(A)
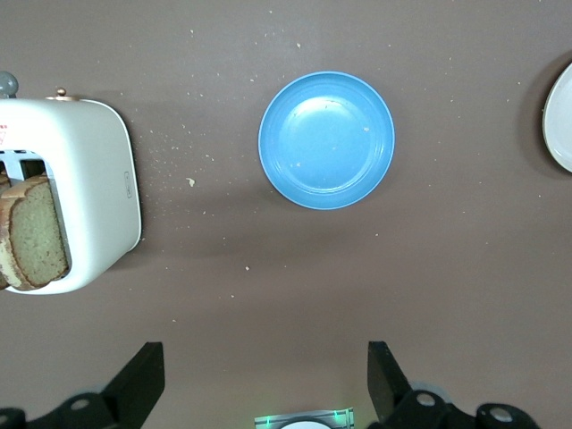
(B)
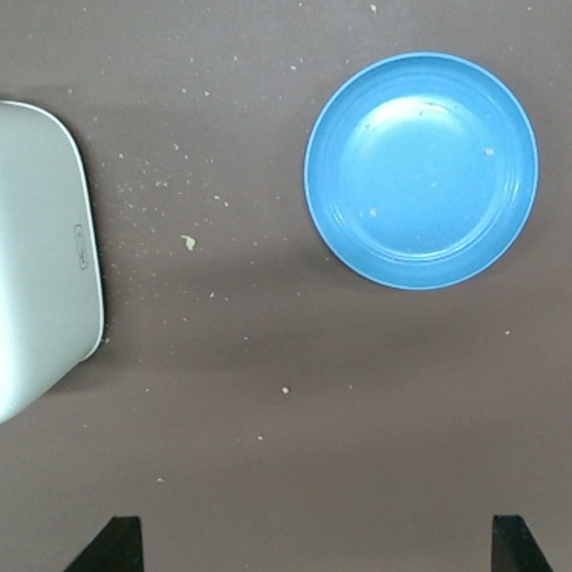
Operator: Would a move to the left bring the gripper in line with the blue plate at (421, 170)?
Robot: No
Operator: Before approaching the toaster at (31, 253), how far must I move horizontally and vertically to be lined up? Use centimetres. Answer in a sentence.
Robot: Depth aside, aligning with the toaster at (31, 253) needs a move of 21.5 centimeters to the left and 7.6 centimeters up.
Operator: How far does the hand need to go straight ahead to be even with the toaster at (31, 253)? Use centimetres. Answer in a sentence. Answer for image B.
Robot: Measured along the approach axis, the fingertips are short of the toaster at (31, 253) by 24.9 centimeters.
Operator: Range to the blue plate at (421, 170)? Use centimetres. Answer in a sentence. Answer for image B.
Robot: Seen from the camera, the blue plate at (421, 170) lies at a depth of 51.9 centimeters.
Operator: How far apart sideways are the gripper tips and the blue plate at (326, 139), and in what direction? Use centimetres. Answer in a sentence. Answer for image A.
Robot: Compared with the fingertips, the blue plate at (326, 139) sits off to the side by 6.6 centimeters to the right.
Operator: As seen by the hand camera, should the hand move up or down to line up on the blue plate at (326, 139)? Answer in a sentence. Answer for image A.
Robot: Aiming the end effector at the blue plate at (326, 139) requires, in the camera image, a move up.
